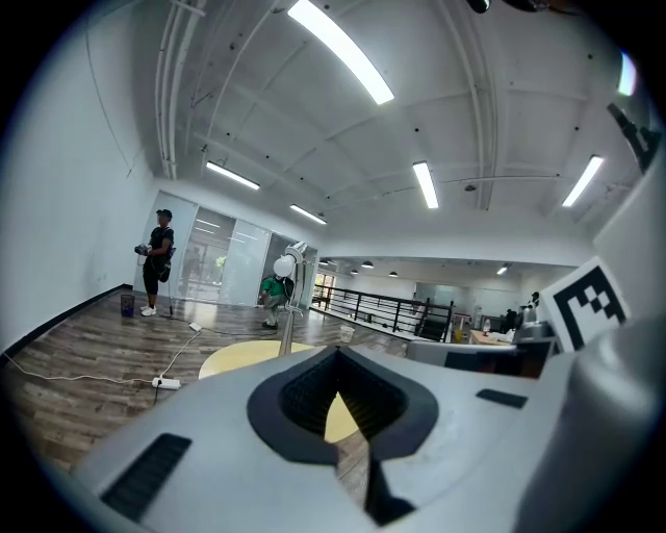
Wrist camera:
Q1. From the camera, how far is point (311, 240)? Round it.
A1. 597 cm.

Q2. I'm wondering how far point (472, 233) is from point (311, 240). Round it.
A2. 517 cm.

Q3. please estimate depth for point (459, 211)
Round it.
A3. 334 cm.

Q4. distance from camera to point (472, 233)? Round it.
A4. 309 cm.

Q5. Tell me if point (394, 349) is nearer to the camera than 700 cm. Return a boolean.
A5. True

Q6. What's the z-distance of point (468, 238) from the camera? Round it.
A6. 315 cm.

